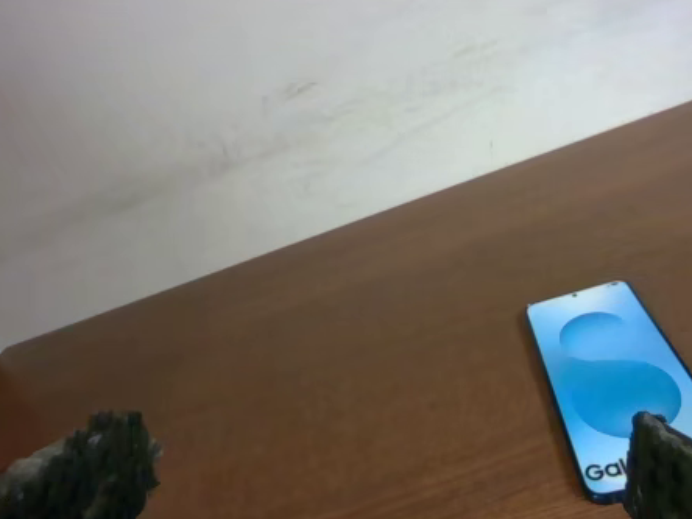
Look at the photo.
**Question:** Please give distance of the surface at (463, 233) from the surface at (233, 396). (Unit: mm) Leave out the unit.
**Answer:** 268

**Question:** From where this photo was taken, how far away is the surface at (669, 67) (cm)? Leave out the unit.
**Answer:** 54.7

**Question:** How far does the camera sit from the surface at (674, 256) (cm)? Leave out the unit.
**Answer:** 35.3

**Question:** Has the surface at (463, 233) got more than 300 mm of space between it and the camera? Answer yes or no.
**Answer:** yes

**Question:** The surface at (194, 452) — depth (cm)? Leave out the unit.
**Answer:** 38.9

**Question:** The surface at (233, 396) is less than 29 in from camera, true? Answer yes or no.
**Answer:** yes

